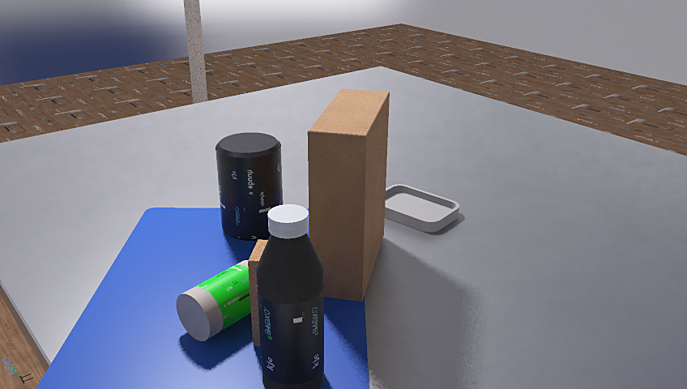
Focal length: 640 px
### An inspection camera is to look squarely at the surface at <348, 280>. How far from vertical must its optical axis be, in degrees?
90 degrees

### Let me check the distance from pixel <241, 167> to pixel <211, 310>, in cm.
19.4 centimeters

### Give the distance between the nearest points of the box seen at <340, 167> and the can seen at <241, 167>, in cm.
6.7 centimeters

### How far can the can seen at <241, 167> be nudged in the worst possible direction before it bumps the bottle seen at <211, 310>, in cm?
8.8 centimeters

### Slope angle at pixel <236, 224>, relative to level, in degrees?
90 degrees

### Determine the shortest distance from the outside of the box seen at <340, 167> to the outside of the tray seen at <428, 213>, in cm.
4.3 centimeters

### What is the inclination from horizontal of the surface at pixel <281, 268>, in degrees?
67 degrees

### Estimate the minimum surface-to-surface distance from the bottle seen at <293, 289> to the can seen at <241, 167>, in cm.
21.0 centimeters

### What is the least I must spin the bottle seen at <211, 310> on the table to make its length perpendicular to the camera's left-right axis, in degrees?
39 degrees

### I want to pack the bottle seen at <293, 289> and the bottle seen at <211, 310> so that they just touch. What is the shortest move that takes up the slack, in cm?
5.4 centimeters

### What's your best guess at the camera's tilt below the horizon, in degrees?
25 degrees

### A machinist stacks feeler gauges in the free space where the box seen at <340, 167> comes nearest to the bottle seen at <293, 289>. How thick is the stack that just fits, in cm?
9.4 centimeters

